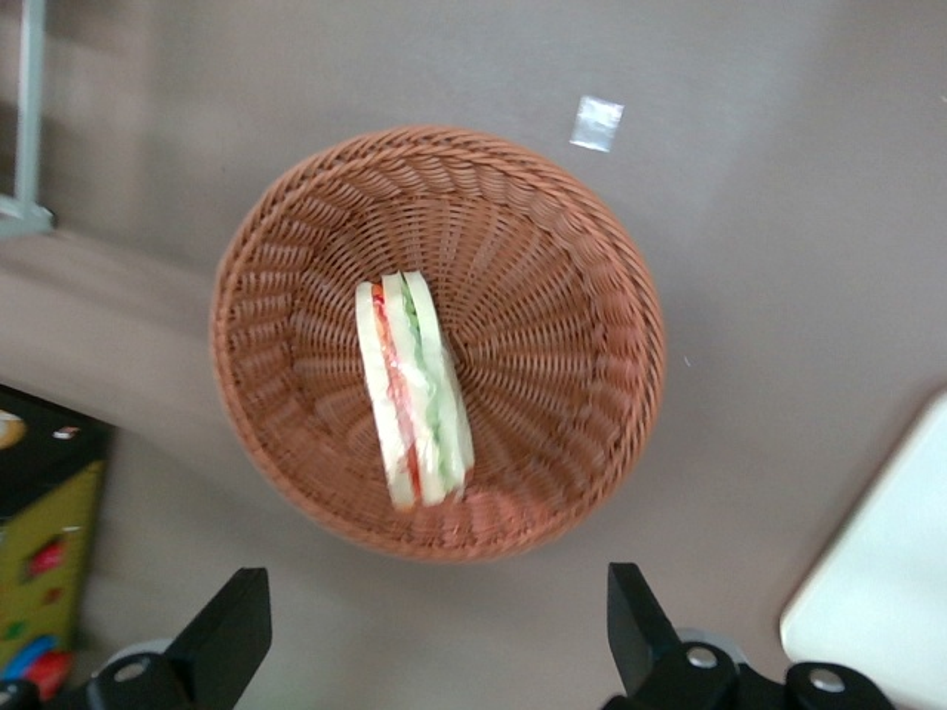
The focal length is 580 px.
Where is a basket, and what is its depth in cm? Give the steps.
Location: (563, 296)
Edges: (213, 343), (663, 343)
Apparent size = 663 - 213 = 450 px
True size: about 29.0 cm
Distance from the camera = focal length * true size / apparent size = 580 * 29.0 / 450 = 37.4 cm
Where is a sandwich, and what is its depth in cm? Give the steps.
Location: (415, 392)
Edges: (370, 398), (456, 380)
Apparent size = sqrt((456 - 370)^2 + (398 - 380)^2) = 88 px
True size: about 5.4 cm
Distance from the camera = focal length * true size / apparent size = 580 * 5.4 / 88 = 35.6 cm
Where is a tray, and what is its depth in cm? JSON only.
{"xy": [890, 592], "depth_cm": 46.3}
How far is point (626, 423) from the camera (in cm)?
38.1
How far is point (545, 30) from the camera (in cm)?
35.5
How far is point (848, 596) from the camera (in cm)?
46.7
